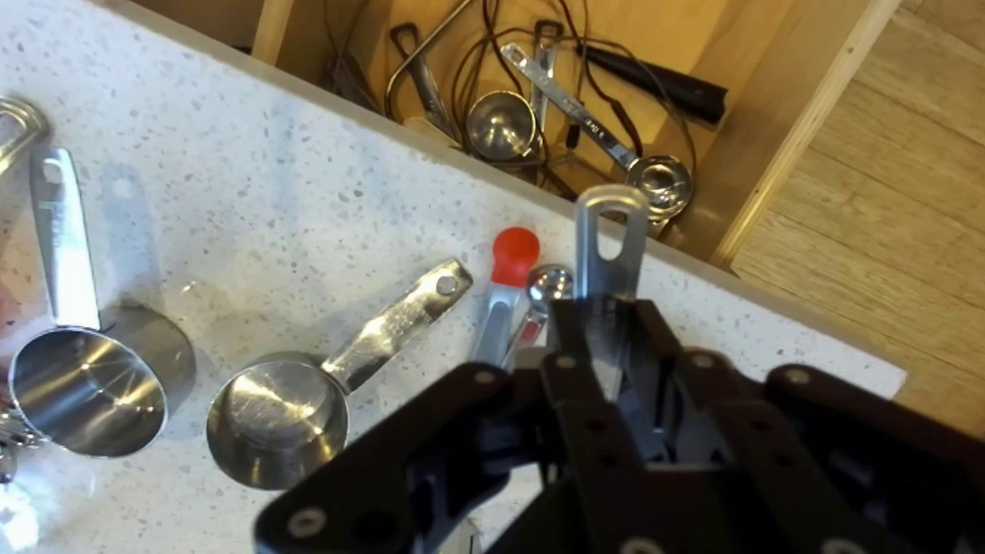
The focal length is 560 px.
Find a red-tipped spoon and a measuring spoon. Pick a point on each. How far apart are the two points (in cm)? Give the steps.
Red-tipped spoon: pixel (515, 254), depth ≈ 22.9 cm
Measuring spoon: pixel (606, 275), depth ≈ 17.2 cm
Gap across the image ≈ 2.7 cm
Depth gap = 22.9 - 17.2 = 5.7 cm
Straight-line distance = sqrt(gap across the image^2 + depth gap^2) = sqrt(2.7^2 + 5.7^2) = 6.3 cm
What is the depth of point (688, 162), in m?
0.370
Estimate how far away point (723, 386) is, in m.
0.121
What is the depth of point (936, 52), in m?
1.009
